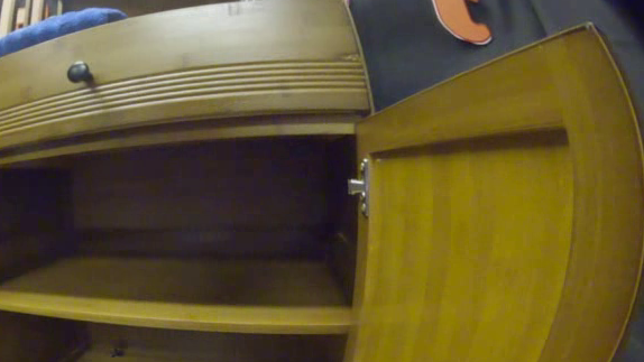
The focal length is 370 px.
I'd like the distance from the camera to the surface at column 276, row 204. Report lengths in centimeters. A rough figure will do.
Depth: 63 cm.
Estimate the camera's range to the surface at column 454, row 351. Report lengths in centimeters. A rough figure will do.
Depth: 16 cm.
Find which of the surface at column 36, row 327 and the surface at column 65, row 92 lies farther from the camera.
The surface at column 36, row 327 lies farther out.
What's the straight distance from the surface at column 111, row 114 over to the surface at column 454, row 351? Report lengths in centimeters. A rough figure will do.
35 cm
